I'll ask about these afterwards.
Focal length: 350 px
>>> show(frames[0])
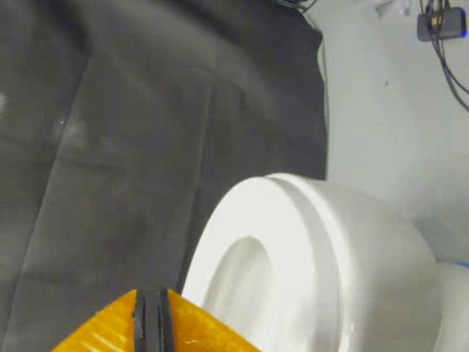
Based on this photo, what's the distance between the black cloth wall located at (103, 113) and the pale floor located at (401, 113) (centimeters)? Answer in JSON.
{"answer_cm": 62.5}
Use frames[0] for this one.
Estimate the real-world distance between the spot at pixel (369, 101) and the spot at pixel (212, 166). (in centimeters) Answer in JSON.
{"answer_cm": 38.6}
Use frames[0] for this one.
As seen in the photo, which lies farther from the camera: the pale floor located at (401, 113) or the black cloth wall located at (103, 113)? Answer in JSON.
{"answer": "black cloth wall"}
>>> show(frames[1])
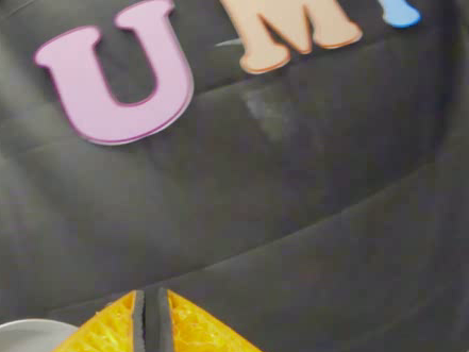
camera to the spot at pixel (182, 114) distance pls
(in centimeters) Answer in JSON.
{"answer_cm": 62.9}
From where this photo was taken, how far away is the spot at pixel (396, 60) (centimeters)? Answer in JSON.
{"answer_cm": 72.6}
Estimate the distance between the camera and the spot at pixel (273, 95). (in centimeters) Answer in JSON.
{"answer_cm": 66.2}
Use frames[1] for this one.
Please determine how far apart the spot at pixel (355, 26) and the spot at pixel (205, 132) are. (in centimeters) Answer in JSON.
{"answer_cm": 46.2}
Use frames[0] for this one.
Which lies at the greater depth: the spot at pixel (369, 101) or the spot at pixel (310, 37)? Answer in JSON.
{"answer": "spot at pixel (310, 37)"}
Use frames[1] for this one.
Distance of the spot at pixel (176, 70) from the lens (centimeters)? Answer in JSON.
{"answer_cm": 63.1}
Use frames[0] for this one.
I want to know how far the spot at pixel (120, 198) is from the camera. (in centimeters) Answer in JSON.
{"answer_cm": 69.4}
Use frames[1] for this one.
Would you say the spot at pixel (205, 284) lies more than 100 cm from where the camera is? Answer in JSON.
{"answer": false}
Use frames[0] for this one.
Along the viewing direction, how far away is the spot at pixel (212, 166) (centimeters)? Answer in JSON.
{"answer_cm": 78.3}
